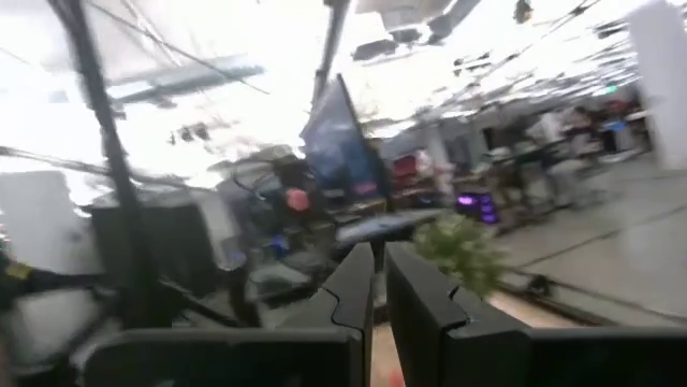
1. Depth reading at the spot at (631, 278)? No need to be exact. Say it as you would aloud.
two hundred sixty-three centimetres
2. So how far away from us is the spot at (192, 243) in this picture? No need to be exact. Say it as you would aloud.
four hundred eighty-three centimetres
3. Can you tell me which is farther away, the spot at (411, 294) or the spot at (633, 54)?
the spot at (633, 54)
